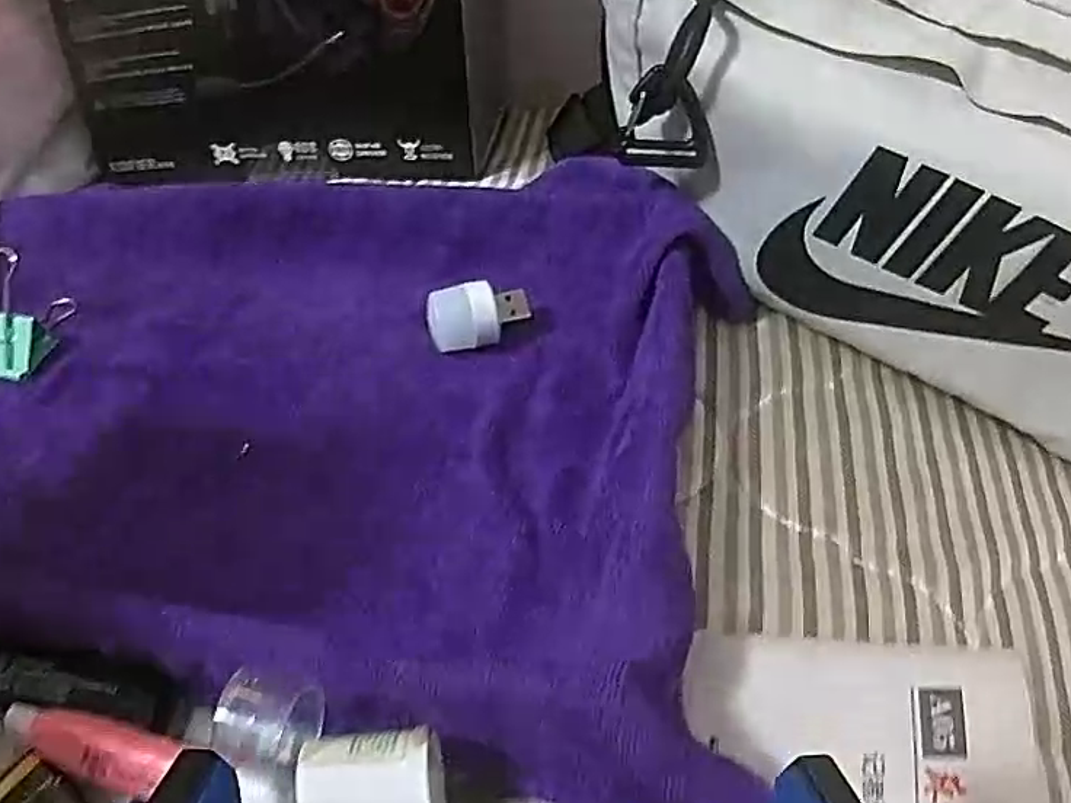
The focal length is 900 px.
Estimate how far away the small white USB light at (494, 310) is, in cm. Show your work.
Real size ≈ 3.8 cm
Endpoints: (429, 326), (530, 302)
Size in pixels = √((530 - 429)² + (326 - 302)²) = 104 px
Depth = focal length · real size / size in pixels = 900 · 3.8 / 104 = 32.9 cm
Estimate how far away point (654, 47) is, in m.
0.28
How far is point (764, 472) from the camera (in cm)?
28.3
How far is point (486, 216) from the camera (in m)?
0.33
